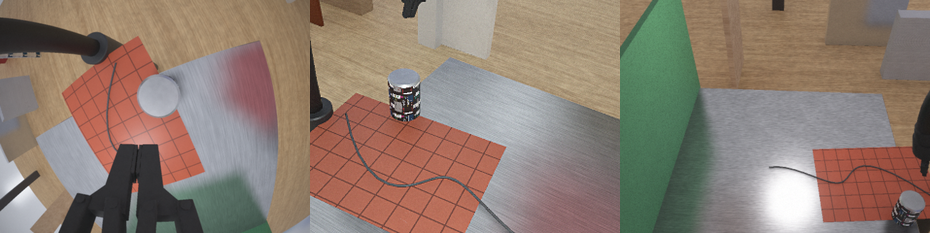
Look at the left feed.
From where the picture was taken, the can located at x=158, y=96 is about 225 millimeters away.
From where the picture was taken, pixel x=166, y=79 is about 216 millimeters away.
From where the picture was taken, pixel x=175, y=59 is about 1161 millimeters away.
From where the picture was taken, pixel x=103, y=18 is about 1130 millimeters away.
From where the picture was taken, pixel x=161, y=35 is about 1119 millimeters away.
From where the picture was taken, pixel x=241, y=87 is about 298 millimeters away.
